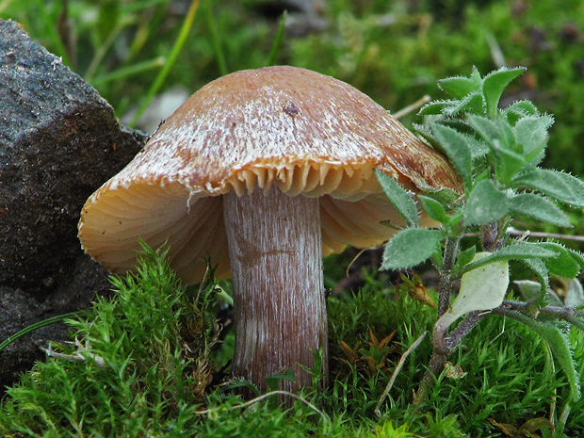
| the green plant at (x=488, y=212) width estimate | 21 mm |
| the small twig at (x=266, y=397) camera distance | 95 mm |
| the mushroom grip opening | 39 mm |
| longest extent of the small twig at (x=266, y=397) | 13 mm |
